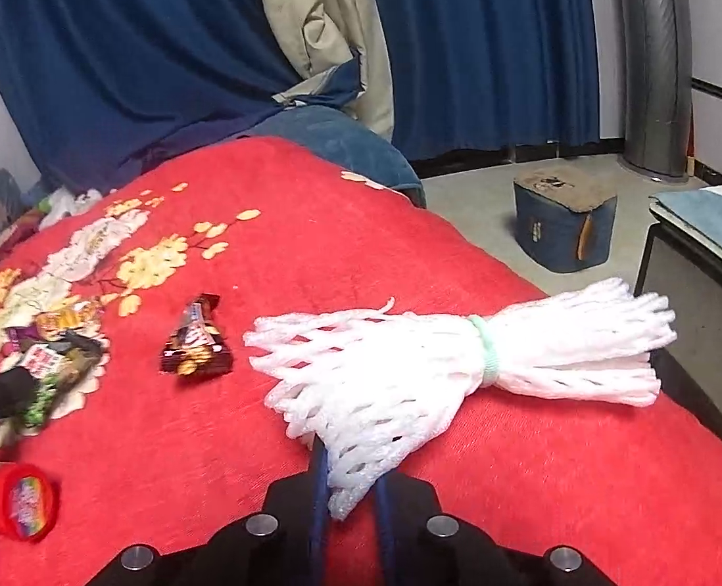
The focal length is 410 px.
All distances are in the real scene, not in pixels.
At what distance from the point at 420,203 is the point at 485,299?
0.780 meters

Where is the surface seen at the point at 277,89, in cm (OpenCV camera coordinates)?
(-32.0, -81.5, 143.1)

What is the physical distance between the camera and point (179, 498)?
0.394 feet

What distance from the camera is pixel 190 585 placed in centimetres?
5.5

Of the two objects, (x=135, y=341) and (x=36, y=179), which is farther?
(x=36, y=179)

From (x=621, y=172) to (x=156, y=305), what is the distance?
7.200 feet

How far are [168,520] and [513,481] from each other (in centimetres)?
11.7

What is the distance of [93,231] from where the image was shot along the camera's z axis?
0.396 meters

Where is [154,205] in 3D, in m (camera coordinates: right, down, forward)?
(-0.229, -0.104, 0.404)

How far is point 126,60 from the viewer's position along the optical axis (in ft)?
3.903

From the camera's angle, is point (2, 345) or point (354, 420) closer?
point (354, 420)

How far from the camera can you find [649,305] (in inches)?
4.27

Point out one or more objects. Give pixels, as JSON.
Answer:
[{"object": "white foam net", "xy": [446, 355]}]

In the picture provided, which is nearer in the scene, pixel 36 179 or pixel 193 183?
pixel 193 183

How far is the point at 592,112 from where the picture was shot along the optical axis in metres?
1.699

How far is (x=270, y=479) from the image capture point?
0.404 ft

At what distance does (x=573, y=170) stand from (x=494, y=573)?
1411 millimetres

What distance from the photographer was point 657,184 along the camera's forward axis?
1589 millimetres
